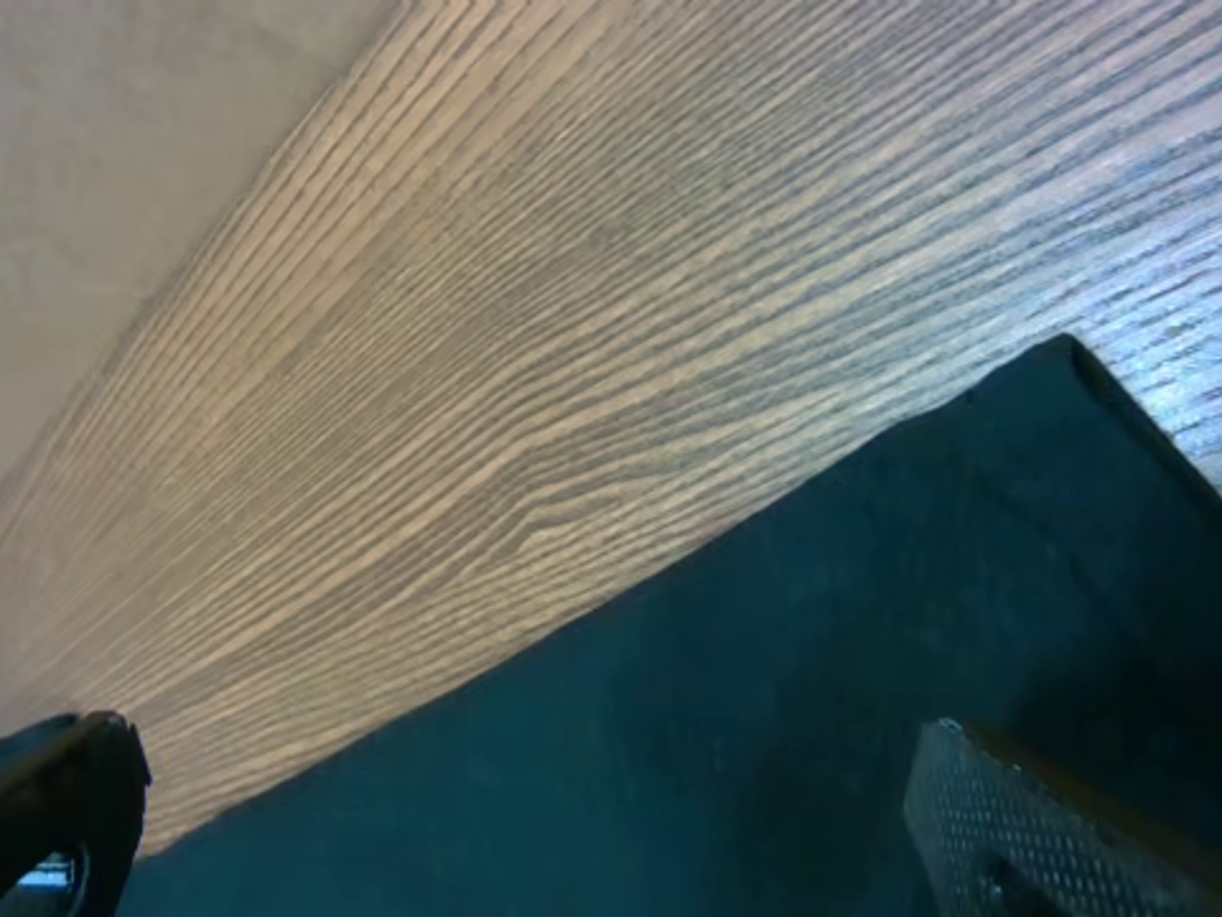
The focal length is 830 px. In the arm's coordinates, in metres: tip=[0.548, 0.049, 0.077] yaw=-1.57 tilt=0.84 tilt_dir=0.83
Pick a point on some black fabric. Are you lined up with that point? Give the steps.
Black fabric: pixel (1006, 576)
Going straight down, the gripper lands at: (802, 669)
Offset right in the image ≈ 0.036 m
Offset up in the image ≈ 0.019 m
Image right, in the arm's axes = (cos(yaw), sin(yaw)) = (cos(-1.57), sin(-1.57)) = (0.001, -1.000)
Image up, in the arm's axes = (-sin(yaw), cos(yaw)) = (1.000, 0.001)
Move = offset right * image right + offset up * image up = 0.036 * (0.001, -1.000) + 0.019 * (1.000, 0.001) = (0.019, -0.036) m
New position = tip + move = (0.548, 0.049) + (0.019, -0.036) = (0.567, 0.013) m
Length of the move = sqrt(0.019^2 + (-0.036)^2) = 0.041 m
Lined up (within 0.02 m)? 0.041 >= 0.02, so no
